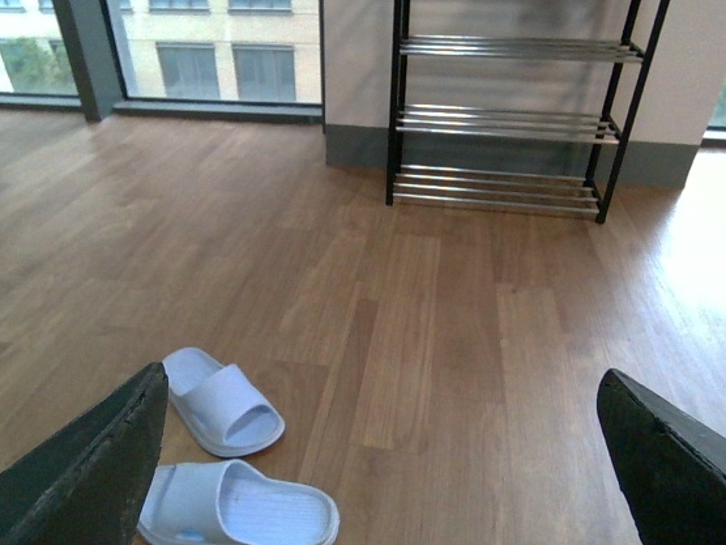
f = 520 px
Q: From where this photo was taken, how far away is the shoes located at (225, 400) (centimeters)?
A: 67.3 cm.
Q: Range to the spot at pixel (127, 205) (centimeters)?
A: 126.3 cm.
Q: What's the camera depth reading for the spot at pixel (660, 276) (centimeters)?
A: 102.0 cm.
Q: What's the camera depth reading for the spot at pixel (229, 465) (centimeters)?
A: 59.1 cm.
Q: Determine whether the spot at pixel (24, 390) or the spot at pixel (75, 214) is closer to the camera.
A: The spot at pixel (24, 390).
